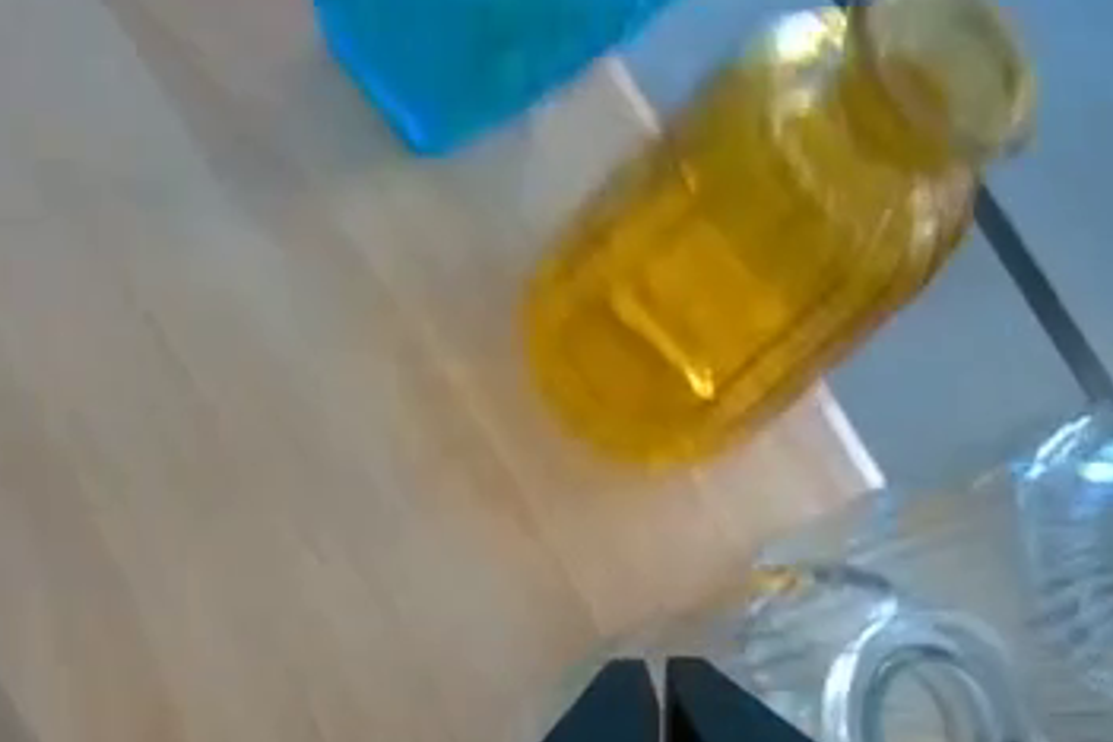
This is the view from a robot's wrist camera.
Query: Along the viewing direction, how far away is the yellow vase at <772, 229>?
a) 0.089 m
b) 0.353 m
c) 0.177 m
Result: c
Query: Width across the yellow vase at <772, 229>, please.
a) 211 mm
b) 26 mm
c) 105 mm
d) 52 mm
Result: d
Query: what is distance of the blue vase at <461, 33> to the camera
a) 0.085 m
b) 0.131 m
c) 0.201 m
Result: c
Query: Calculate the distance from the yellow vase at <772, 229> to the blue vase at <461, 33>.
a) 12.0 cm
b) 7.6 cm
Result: b
